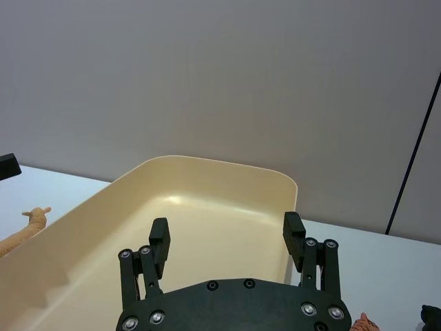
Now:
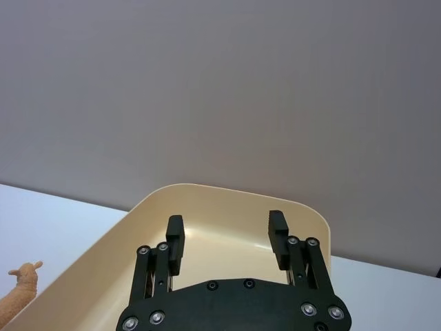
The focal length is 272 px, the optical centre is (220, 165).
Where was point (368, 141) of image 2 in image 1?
[329, 114]
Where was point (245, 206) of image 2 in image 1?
[229, 174]
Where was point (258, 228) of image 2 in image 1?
[240, 194]
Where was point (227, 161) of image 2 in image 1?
[215, 134]
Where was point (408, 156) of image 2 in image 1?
[360, 126]
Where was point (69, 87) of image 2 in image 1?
[78, 68]
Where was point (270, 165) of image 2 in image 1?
[251, 136]
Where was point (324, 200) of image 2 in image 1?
[295, 167]
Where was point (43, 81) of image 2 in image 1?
[54, 62]
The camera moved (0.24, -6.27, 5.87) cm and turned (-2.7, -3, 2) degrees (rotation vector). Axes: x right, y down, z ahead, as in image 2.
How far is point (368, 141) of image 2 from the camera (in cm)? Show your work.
Same point in image 1: (329, 114)
Lens distortion: small
Corrected for the turn = (329, 114) rotated by (2.7, 3, -2) degrees = (345, 95)
Parallax in y = 95 − 141 = -46 px
Pixels from centre = 95 − 165 = -70 px
Depth = (focal length × move down − pixels from centre × move ahead) / parallax = (272 × (-6.27) − (-70) × 5.87) / (-46) = (-1705.44 − (-410.9)) / (-46) = -1294.54 / (-46) = 28.1 cm
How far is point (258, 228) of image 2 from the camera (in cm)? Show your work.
Same point in image 1: (240, 194)
Lens distortion: small
Corrected for the turn = (240, 194) rotated by (2.7, 3, -2) degrees = (255, 180)
Parallax in y = 180 − 228 = -48 px
Pixels from centre = 180 − 165 = 15 px
Depth = (focal length × move down − pixels from centre × move ahead) / parallax = (272 × (-6.27) − 15 × 5.87) / (-48) = (-1705.44 − 88.05) / (-48) = -1793.49 / (-48) = 37.4 cm
